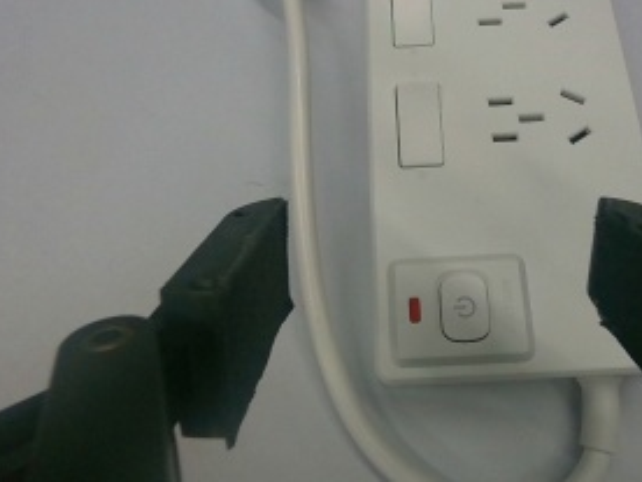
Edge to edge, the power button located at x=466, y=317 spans 1.3 cm.
